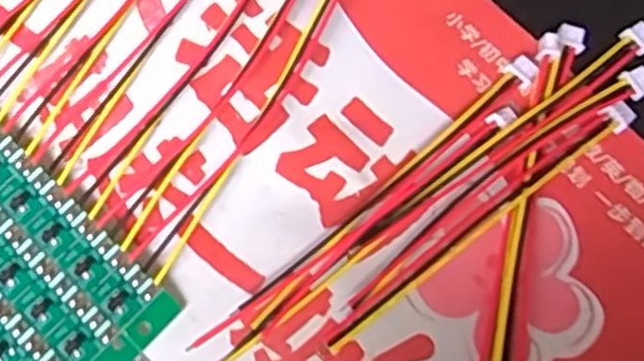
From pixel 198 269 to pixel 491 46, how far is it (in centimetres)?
7.1

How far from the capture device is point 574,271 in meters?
0.141

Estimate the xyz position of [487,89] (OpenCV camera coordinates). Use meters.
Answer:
(0.031, -0.018, 0.148)

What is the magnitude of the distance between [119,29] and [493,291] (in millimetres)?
84

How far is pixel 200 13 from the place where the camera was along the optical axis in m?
0.140

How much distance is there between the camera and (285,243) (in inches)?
5.31

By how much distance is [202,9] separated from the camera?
14.1cm

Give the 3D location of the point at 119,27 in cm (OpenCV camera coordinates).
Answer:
(-3.9, -2.9, 14.0)

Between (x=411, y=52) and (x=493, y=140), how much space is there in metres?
0.023

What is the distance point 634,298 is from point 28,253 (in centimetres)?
10.7

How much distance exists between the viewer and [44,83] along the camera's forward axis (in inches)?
5.38

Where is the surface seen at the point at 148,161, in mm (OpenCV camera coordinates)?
(-32, -3, 137)

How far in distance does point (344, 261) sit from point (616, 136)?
0.057 metres

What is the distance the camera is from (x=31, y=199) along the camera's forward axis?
0.431 ft

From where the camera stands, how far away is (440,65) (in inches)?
5.84

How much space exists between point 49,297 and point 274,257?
1.57 inches

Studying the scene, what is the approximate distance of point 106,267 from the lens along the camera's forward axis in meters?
0.130

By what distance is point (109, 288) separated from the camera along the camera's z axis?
0.129m
